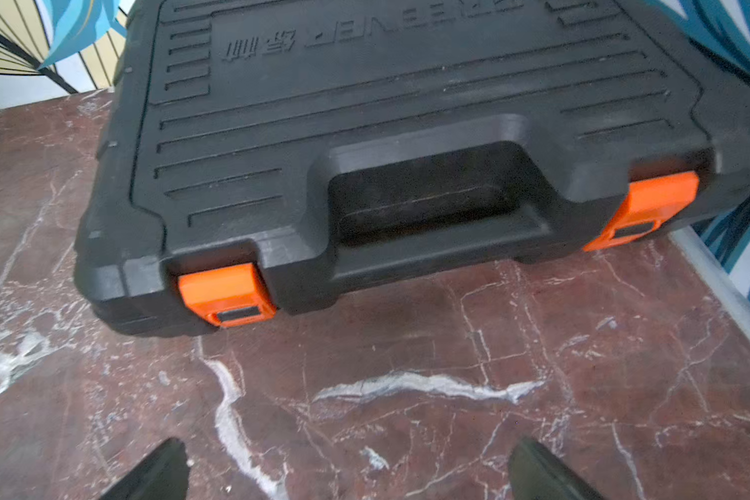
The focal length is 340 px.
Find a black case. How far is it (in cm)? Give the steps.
Pixel: (395, 98)
Edges: (95, 176), (698, 50)
Size in pixels = √((698 - 95)² + (176 - 50)²) = 616 px
Actual size ≈ 34.6 cm
Distance = focal length × actual size / size in pixels = 340 × 34.6 / 616 = 19.1 cm
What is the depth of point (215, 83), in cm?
21.2
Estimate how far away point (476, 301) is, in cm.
21.8
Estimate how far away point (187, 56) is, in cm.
22.6
